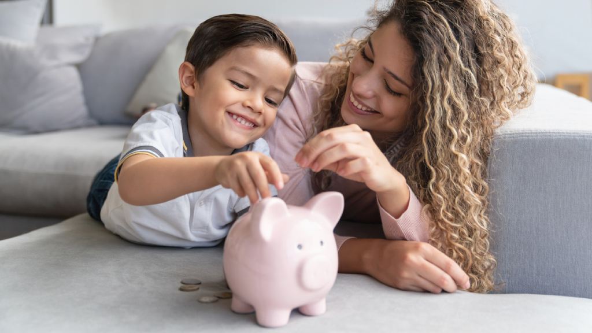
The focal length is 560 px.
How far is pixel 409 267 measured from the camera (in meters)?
0.94

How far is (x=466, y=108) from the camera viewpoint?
3.62 ft

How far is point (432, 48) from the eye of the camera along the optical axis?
1.08m

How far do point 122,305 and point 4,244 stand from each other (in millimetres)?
443

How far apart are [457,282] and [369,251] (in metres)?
0.16

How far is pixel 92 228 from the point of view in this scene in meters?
1.31

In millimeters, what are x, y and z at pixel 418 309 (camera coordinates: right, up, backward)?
(185, -216, -850)

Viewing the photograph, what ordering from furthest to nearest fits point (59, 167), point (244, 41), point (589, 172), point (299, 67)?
point (59, 167)
point (299, 67)
point (244, 41)
point (589, 172)

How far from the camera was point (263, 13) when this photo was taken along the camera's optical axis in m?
3.15

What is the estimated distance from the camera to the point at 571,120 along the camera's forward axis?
1.08m

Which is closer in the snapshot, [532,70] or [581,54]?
[532,70]

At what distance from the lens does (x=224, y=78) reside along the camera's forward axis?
1.16 m

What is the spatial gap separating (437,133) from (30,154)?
154 cm

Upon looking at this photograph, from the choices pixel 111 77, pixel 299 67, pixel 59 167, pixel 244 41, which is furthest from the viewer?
pixel 111 77

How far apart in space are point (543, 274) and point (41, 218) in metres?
1.69

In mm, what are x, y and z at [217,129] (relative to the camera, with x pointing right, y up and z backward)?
(-163, 76, -1166)

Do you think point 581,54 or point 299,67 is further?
point 581,54

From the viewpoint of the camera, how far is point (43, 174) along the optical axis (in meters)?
1.96

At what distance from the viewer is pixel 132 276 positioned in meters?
0.96

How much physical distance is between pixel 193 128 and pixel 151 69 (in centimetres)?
129

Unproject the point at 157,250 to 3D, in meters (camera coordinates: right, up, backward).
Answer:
(-0.28, -0.17, -1.14)

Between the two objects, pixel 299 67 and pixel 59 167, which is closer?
pixel 299 67

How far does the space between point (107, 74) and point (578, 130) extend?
2.10 metres
